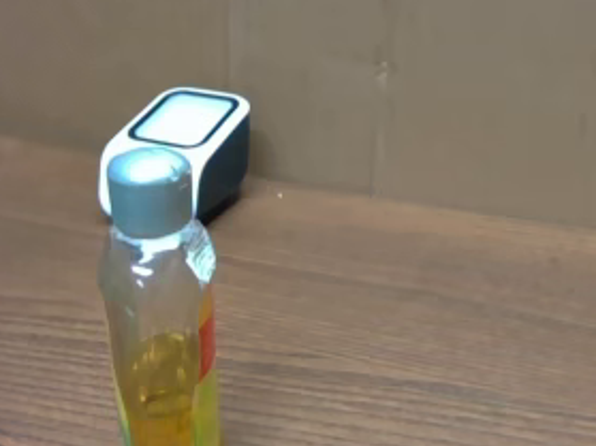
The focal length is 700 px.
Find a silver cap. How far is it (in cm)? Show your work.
Position in the image: (148, 171)
Endpoints: (149, 148), (149, 235)
Apparent span = 235 - 148 = 87 px
True span ~ 3.3 cm
Distance = focal length * true span / apparent span = 700 * 3.3 / 87 = 26.6 cm
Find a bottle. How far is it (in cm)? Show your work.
Position in the image: (159, 263)
Endpoints: (110, 336), (212, 332)
Apparent span = sqrt((212 - 110)**2 + (336 - 332)**2) = 102 px
True span ~ 4.0 cm
Distance = focal length * true span / apparent span = 700 * 4.0 / 102 = 27.5 cm
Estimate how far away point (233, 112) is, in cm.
58.9
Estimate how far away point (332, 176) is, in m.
0.666
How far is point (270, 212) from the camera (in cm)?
61.2
